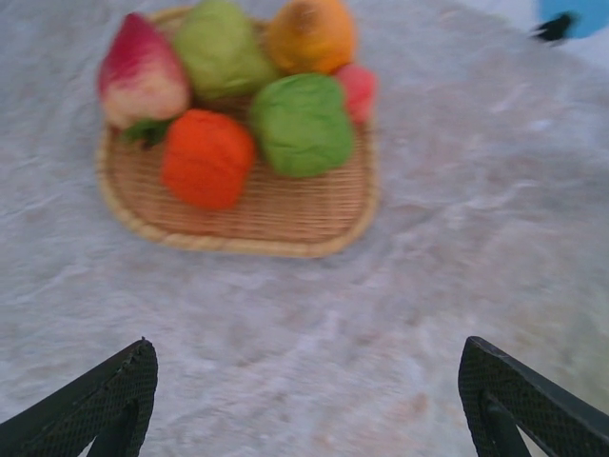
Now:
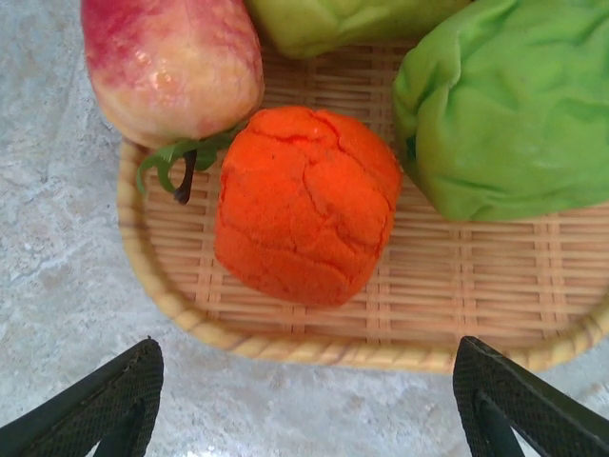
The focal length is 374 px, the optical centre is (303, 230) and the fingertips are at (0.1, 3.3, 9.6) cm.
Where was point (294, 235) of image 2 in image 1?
[204, 156]
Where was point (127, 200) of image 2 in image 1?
[103, 158]
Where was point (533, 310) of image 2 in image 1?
[324, 227]
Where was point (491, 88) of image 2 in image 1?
[284, 105]
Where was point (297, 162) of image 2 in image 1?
[205, 128]
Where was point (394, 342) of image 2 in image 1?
[254, 238]
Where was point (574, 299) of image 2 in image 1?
[343, 221]
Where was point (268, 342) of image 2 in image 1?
[184, 235]
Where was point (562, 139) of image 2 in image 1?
[309, 125]
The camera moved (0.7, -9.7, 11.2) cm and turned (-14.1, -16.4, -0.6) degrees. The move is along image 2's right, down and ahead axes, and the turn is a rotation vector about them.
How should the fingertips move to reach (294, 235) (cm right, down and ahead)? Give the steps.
Same point in image 1: (204, 156)
Lens distortion: small
Without the rotation = (204, 156) rotated by (14.1, 16.4, 0.6) degrees = (312, 57)
Disparity in y = 57 - 235 = -178 px
Pixels from centre = 57 - 230 = -173 px
Depth = (focal length * move down - pixels from centre * move ahead) / disparity = (374 * (-9.7) - (-173) * 11.2) / (-178) = (-3627.8 - (-1937.6)) / (-178) = -1690.2 / (-178) = 9.5 cm
Right of the camera = (x - centre x) * depth / focal length = (294 - 303) * 9.5 / 374 = -0.2 cm
Down from the camera = (y - centre y) * depth / focal length = (235 - 230) * 9.5 / 374 = 0.1 cm
Offset = (right, down, depth) - fingertips = (-0.2, 0.1, 9.5) - (0.1, 3.3, 9.6) = (-0.3, -3.2, -0.1) cm
Between the fingers? no
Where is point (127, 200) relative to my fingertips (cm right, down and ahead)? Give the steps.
Same point in image 1: (103, 158)
Lens distortion: small
Without the rotation = (103, 158) rotated by (14.1, 16.4, 0.6) degrees = (217, 67)
Disparity in y = 67 - 200 = -133 px
Pixels from centre = 67 - 230 = -163 px
Depth = (focal length * move down - pixels from centre * move ahead) / disparity = (374 * (-9.7) - (-163) * 11.2) / (-133) = (-3627.8 - (-1825.6)) / (-133) = -1802.2 / (-133) = 13.6 cm
Right of the camera = (x - centre x) * depth / focal length = (127 - 303) * 13.6 / 374 = -6.4 cm
Down from the camera = (y - centre y) * depth / focal length = (200 - 230) * 13.6 / 374 = -1.1 cm
Offset = (right, down, depth) - fingertips = (-6.4, -1.1, 13.6) - (0.1, 3.3, 9.6) = (-6.5, -4.4, 4.0) cm
Between the fingers? no
